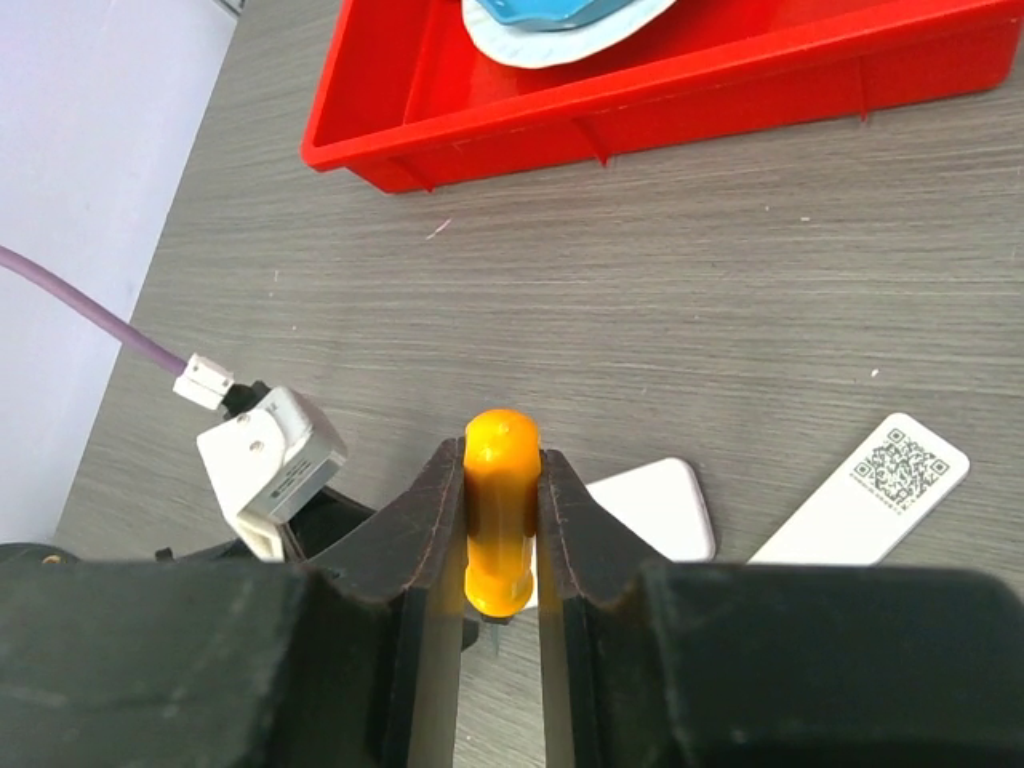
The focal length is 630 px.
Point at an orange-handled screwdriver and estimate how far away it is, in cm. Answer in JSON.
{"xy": [503, 439], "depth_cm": 11.9}
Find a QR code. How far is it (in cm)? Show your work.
Position in the image: (898, 471)
Edge pixels: (875, 494), (922, 447)
Size in pixels = sqrt((922 - 875)**2 + (494 - 447)**2) = 66 px
Real size ~ 2.7 cm
Distance = focal length * real size / size in pixels = 630 * 2.7 / 66 = 25.8 cm
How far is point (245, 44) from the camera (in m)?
0.72
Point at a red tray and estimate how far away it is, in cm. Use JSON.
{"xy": [744, 87], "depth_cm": 30.8}
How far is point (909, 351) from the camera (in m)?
0.28
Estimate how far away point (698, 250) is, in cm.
35.4
